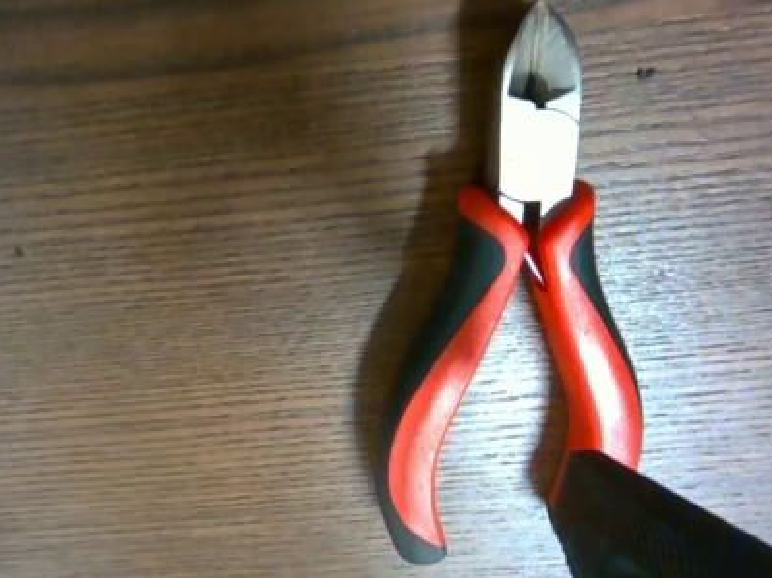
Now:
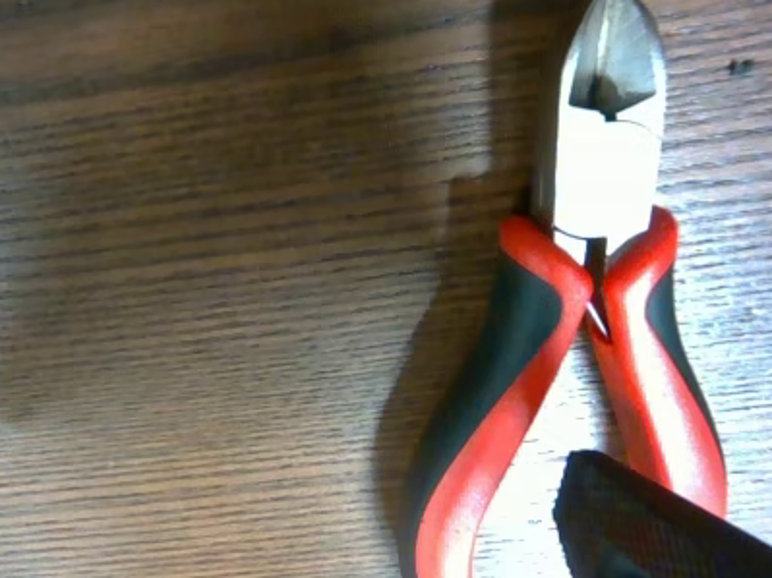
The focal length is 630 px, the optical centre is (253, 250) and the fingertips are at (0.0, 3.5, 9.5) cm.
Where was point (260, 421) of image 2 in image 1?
[261, 357]
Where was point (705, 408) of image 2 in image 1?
[623, 349]
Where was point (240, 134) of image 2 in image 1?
[255, 113]
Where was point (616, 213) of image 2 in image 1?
[545, 180]
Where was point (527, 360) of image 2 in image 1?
[478, 302]
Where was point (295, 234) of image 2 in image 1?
[295, 197]
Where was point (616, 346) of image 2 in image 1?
[550, 294]
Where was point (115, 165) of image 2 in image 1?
[155, 135]
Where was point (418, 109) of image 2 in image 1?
[396, 98]
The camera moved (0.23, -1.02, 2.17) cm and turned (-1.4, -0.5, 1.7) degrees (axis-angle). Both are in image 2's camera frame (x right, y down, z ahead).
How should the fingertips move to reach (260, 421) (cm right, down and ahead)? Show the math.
In image 1: (261, 357)
Lens distortion: small
With the camera's turn undone = (261, 357) rotated by (1.4, 0.5, -1.7) degrees = (269, 341)
Shift in y = 341 − 421 = -80 px
Pixels from centre = 341 − 250 = 91 px
Depth = (focal length × move down − pixels from centre × move ahead) ÷ shift = (630 × (-1.02) − 91 × 2.17) ÷ (-80) = (-642.6 − 197.47) ÷ (-80) = -840.07 ÷ (-80) = 10.5 cm
Right of the camera = (x − centre x) × depth ÷ focal length = (260 − 253) × 10.5 ÷ 630 = 0.1 cm
Down from the camera = (y − centre y) × depth ÷ focal length = (421 − 250) × 10.5 ÷ 630 = 2.9 cm
Offset = (right, down, depth) − fingertips = (0.1, 2.9, 10.5) − (0.0, 3.5, 9.5) = (0.1, -0.6, 1.0) cm
Between the fingers? maybe
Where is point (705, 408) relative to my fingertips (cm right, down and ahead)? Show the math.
In image 1: (623, 349)
Lens distortion: small
With the camera's turn undone = (623, 349) rotated by (1.4, 0.5, -1.7) degrees = (632, 323)
Shift in y = 323 − 408 = -85 px
Pixels from centre = 323 − 250 = 73 px
Depth = (focal length × move down − pixels from centre × move ahead) ÷ shift = (630 × (-1.02) − 73 × 2.17) ÷ (-85) = (-642.6 − 158.41) ÷ (-85) = -801.01 ÷ (-85) = 9.4 cm
Right of the camera = (x − centre x) × depth ÷ focal length = (705 − 253) × 9.4 ÷ 630 = 6.7 cm
Down from the camera = (y − centre y) × depth ÷ focal length = (408 − 250) × 9.4 ÷ 630 = 2.4 cm
Offset = (right, down, depth) − fingertips = (6.7, 2.4, 9.4) − (0.0, 3.5, 9.5) = (6.7, -1.1, -0.1) cm
Between the fingers? no
